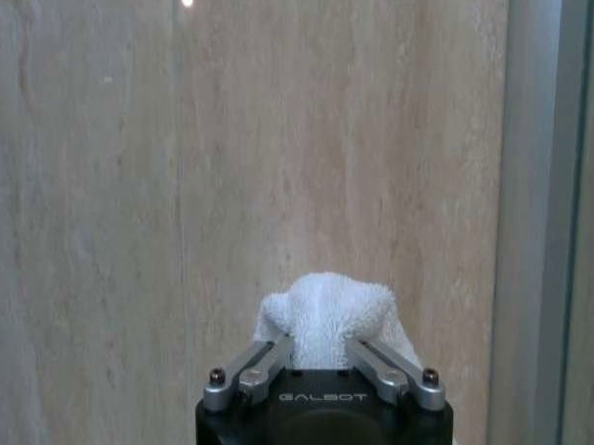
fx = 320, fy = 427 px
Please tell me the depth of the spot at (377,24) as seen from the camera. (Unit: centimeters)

approx. 23.1 centimeters

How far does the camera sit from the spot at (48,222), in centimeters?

approx. 20.3 centimeters

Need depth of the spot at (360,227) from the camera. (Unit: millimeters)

approx. 238 millimeters

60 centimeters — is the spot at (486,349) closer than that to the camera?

yes

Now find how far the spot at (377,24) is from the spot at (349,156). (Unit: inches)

approx. 2.9 inches

